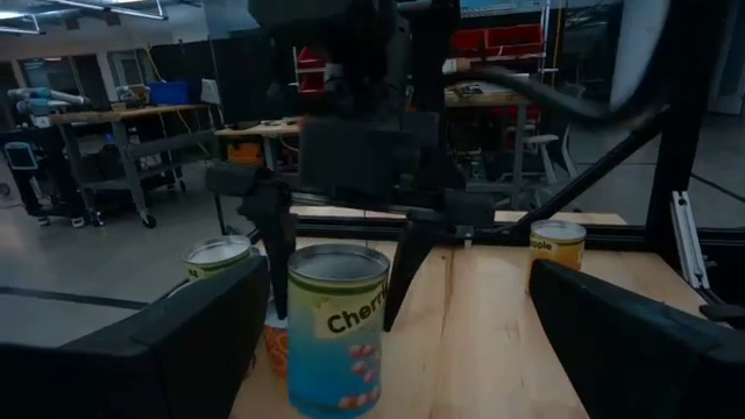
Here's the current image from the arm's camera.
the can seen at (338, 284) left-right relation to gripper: Left
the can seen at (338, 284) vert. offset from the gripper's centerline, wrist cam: Down 2.4 inches
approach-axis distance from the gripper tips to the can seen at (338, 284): 4.0 inches
